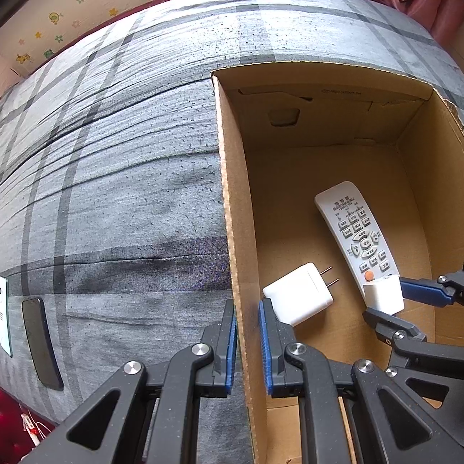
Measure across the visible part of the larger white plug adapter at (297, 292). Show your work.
True size ≈ 4.1 cm
Endpoints: (286, 274), (311, 316)
Size in pixels = √((311 - 286)² + (316 - 274)²) = 49 px
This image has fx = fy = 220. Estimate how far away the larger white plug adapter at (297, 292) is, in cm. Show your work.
Distance from the camera = focal length · true size / size in pixels = 220 · 4.1 / 49 = 18.4 cm
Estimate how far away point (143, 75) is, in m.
0.278
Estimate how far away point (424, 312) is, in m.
0.185
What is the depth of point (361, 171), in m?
0.214
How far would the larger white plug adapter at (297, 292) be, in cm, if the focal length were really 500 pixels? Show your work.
Distance from the camera = focal length · true size / size in pixels = 500 · 4.1 / 49 = 41.8 cm
